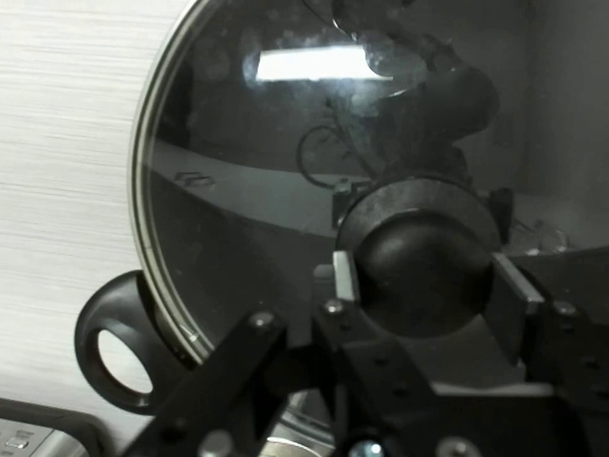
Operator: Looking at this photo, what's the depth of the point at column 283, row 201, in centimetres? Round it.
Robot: 20 cm
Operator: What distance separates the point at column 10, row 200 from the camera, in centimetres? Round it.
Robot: 37 cm
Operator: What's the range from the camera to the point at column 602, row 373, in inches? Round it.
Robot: 4 in
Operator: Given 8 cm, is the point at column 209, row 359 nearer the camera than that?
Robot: no
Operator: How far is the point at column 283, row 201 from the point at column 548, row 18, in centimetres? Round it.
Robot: 12 cm
